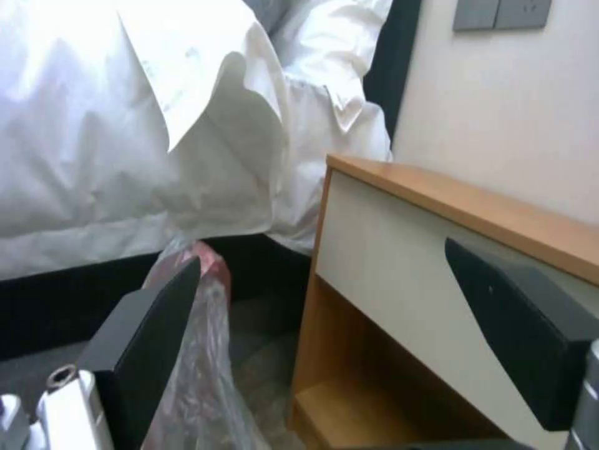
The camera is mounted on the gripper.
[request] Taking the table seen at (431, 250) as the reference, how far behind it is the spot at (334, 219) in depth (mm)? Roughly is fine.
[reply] 136 mm
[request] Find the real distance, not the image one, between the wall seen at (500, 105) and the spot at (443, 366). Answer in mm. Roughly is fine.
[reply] 453 mm
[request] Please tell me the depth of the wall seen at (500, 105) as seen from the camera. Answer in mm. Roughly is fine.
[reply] 618 mm
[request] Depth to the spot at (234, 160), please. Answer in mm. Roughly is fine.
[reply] 431 mm
